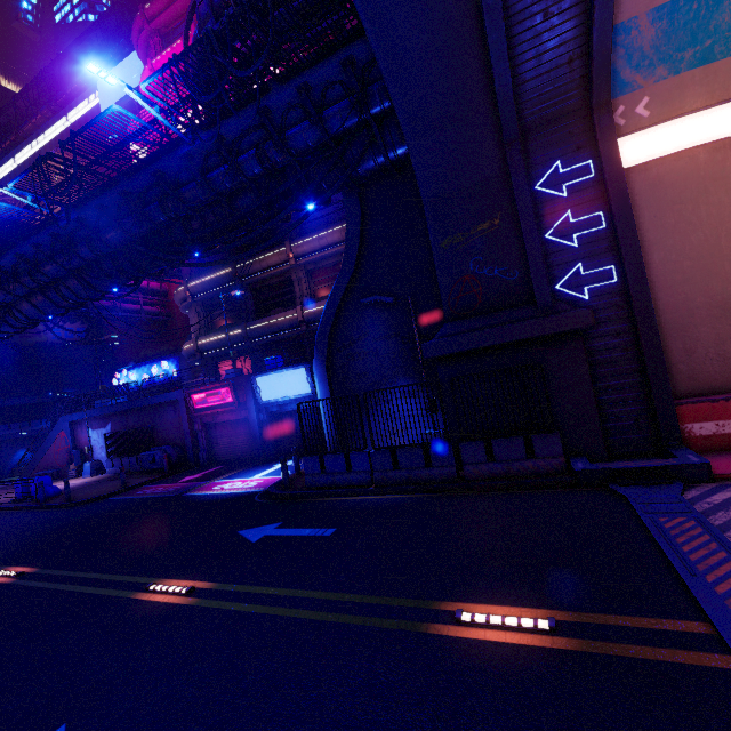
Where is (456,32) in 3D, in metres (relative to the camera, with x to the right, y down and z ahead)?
(2.17, -7.97, 8.75)

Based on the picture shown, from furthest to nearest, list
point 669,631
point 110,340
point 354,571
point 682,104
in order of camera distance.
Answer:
point 110,340
point 682,104
point 354,571
point 669,631

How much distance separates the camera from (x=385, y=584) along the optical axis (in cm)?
598

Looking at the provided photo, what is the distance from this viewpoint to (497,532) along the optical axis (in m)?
7.05

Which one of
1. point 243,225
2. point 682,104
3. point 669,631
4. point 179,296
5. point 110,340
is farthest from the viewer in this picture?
point 110,340

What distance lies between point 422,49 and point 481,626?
11990mm

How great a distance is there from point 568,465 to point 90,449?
97.9 feet

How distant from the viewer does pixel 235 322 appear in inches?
1136

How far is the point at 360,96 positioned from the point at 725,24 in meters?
8.70

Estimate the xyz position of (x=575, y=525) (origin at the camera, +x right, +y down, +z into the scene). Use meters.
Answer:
(3.88, 2.97, 6.77)

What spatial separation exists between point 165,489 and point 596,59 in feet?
70.9

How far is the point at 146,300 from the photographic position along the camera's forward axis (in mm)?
40312

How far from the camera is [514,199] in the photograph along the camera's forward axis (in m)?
10.4

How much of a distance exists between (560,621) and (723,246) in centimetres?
1019

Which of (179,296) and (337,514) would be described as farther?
(179,296)

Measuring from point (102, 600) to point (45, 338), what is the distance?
156 ft

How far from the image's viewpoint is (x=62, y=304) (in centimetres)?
2044

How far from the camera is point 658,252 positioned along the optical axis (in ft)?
31.7

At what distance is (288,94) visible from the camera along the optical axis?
1108 cm

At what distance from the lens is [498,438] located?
9805 millimetres

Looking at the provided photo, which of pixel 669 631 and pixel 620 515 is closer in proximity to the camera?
pixel 669 631

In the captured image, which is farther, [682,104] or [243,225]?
[243,225]

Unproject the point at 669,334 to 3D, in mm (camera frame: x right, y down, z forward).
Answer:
(8003, -826, 9609)
